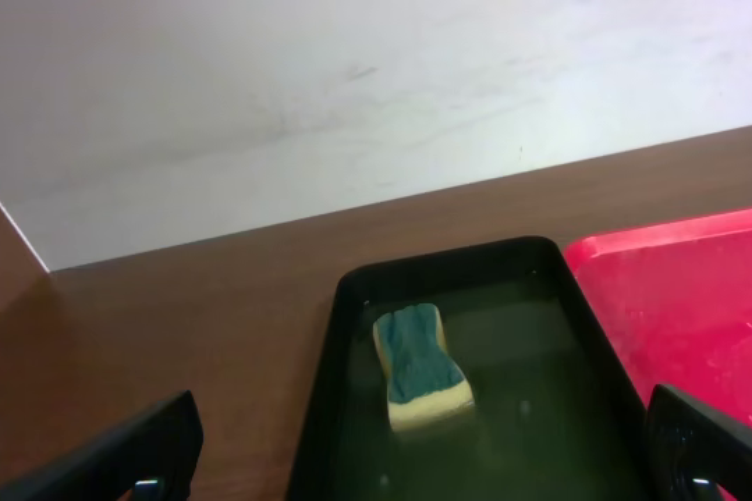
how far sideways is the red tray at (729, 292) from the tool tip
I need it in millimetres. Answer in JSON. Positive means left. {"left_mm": -228}
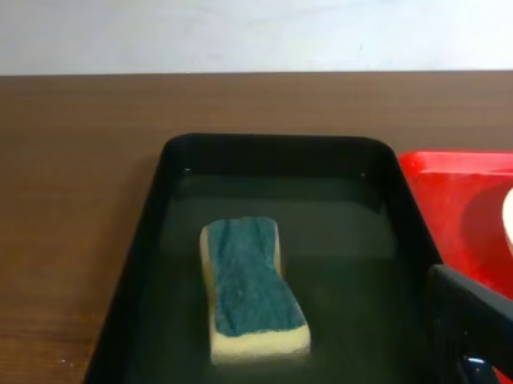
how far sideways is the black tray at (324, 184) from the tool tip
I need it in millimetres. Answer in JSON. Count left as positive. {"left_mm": -107}
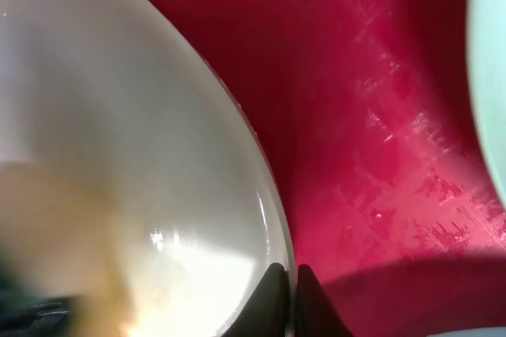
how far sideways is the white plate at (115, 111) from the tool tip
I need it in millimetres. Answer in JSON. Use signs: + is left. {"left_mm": 57}
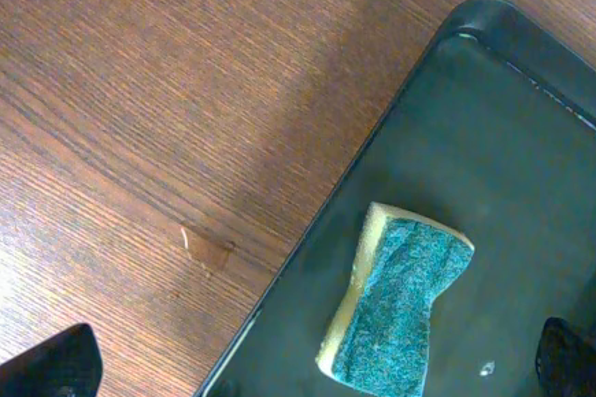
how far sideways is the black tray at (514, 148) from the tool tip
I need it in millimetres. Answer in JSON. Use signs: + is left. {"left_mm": -109}
